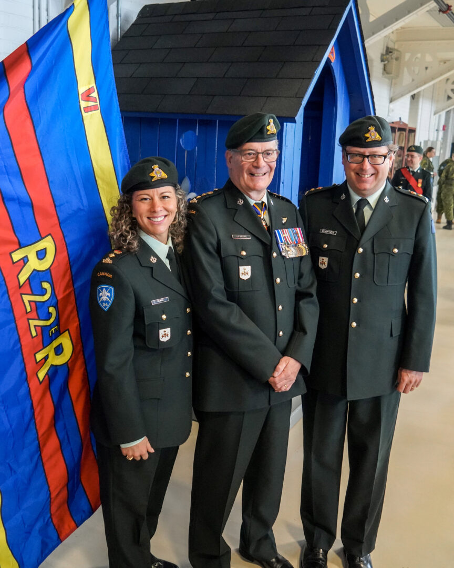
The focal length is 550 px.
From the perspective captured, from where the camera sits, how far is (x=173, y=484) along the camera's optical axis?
268 cm

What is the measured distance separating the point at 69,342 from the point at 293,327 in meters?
0.81

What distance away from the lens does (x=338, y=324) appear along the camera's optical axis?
2.01 meters

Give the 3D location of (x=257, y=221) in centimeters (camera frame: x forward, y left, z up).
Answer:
(189, -10, 22)

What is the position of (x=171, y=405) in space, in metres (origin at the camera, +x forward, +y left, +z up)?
(1.82, 0.18, -0.40)

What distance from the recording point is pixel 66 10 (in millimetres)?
1868

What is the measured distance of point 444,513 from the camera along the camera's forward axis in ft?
8.21

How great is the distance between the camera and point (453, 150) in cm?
1695

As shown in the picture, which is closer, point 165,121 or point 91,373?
point 91,373

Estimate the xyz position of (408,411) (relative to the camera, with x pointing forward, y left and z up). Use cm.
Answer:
(351, -117, -82)

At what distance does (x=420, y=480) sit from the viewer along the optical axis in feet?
9.04

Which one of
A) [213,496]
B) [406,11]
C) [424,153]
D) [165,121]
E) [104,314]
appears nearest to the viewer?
[104,314]

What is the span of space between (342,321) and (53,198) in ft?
3.63

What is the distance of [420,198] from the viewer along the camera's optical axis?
6.59 ft

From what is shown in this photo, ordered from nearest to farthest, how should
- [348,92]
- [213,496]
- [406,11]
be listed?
[213,496] → [348,92] → [406,11]

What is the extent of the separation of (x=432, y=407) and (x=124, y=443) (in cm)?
251

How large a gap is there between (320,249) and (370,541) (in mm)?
1168

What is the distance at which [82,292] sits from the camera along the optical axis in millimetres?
1987

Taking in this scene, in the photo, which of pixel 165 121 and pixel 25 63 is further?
pixel 165 121

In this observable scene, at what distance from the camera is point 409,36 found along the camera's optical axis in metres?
9.76

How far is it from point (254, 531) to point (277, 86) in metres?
2.29

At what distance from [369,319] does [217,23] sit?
258cm

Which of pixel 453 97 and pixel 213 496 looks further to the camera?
pixel 453 97
